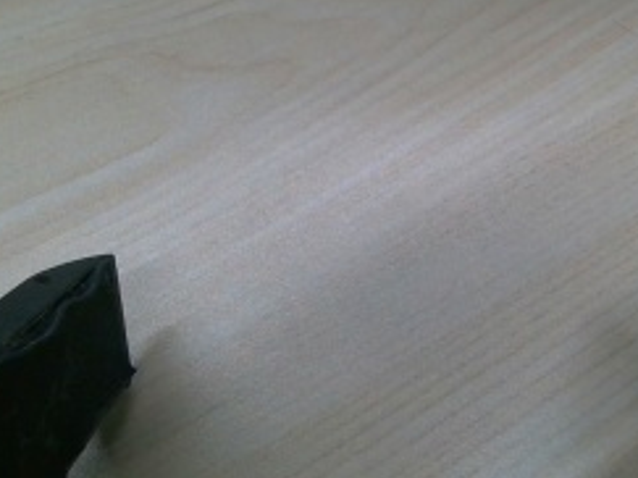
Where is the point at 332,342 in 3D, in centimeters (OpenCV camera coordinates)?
(0.2, 1.9, 10.3)

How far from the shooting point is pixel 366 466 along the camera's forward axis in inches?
3.67

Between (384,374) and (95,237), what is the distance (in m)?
0.063

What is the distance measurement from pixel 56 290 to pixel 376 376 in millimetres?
53

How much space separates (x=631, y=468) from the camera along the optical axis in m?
0.091

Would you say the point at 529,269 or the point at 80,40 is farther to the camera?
the point at 80,40

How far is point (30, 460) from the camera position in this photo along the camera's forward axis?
6.6cm

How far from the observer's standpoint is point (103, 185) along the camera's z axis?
4.74 inches

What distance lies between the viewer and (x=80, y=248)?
4.50 inches

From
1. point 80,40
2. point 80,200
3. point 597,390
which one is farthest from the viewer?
point 80,40

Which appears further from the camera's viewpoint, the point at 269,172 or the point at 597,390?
the point at 269,172

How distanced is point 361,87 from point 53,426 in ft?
0.300

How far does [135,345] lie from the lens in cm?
10.5

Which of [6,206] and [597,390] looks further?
[6,206]

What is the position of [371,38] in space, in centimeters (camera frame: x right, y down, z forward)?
(1.3, -4.8, 13.5)

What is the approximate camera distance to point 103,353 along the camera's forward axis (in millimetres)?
81

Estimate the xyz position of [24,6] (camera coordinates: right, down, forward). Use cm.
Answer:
(-7.2, -5.7, 14.5)

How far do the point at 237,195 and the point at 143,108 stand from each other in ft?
0.105

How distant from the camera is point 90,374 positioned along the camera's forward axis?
0.078 metres

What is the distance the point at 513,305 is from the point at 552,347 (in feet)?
0.033

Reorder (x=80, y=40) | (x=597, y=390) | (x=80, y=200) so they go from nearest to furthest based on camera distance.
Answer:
(x=597, y=390) < (x=80, y=200) < (x=80, y=40)

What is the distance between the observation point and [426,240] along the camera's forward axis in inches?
4.37

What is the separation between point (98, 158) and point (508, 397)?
0.311ft
